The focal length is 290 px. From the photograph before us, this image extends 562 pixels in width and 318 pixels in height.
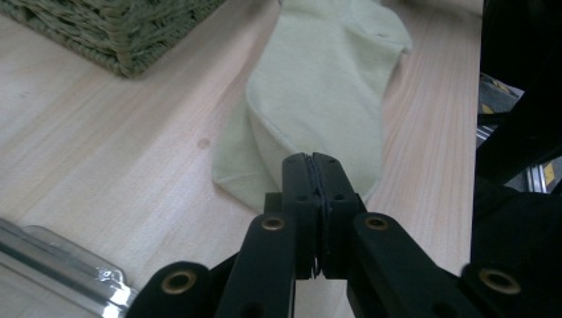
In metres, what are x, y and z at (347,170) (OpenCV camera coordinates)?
(0.035, 0.006, 0.151)

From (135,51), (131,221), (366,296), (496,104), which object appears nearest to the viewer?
(366,296)

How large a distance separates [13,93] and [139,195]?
7.8 cm

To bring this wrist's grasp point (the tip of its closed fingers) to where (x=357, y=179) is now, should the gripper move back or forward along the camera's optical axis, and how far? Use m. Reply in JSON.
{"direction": "forward", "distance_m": 0.036}

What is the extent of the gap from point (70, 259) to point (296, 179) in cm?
8.9

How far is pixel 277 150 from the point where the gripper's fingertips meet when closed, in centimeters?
2.4

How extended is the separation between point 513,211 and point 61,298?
0.291m

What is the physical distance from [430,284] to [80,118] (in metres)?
0.153

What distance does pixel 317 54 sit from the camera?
0.629 ft

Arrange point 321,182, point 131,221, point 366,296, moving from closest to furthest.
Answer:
point 366,296 → point 321,182 → point 131,221

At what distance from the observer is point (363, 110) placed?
0.586 ft

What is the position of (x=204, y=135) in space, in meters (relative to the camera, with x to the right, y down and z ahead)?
(-0.039, -0.012, 0.146)

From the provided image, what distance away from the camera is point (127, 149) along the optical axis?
133mm

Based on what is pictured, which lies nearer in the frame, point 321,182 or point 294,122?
point 321,182

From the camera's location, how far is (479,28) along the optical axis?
0.916 feet

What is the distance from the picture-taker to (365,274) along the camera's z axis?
6.6 cm

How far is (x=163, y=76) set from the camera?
6.21 inches

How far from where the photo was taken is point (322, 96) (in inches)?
6.91

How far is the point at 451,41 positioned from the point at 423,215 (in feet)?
0.598

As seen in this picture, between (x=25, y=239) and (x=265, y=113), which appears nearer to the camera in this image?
(x=25, y=239)

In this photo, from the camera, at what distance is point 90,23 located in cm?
12.9

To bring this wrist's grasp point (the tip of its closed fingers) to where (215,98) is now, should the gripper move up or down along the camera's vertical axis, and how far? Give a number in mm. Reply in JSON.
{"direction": "up", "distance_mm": 41}

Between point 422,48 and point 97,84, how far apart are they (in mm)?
235

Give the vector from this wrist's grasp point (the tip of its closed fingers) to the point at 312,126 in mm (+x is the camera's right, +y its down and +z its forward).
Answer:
(8, -26, 49)

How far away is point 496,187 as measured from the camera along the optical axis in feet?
0.871

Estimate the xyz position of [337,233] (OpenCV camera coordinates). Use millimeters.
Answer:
(15, 20, 75)

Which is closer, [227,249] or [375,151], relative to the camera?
[227,249]
